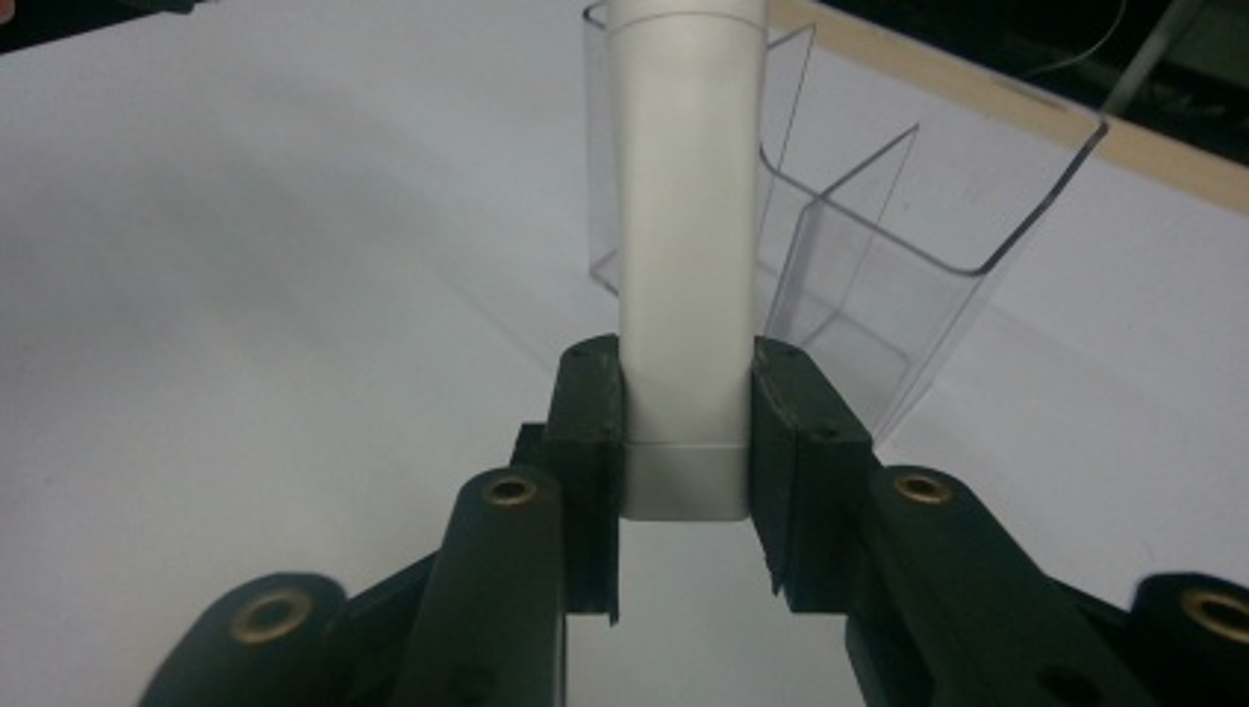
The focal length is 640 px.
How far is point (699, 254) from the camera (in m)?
0.080
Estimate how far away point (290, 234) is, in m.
0.269
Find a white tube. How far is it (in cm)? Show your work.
Position in the image: (687, 45)
Edge pixels: (623, 260), (752, 260)
Apparent span = 752 - 623 = 129 px
Actual span ≈ 1.6 cm
Distance = focal length × actual span / apparent span = 640 × 1.6 / 129 = 7.9 cm
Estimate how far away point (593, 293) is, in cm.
25.1
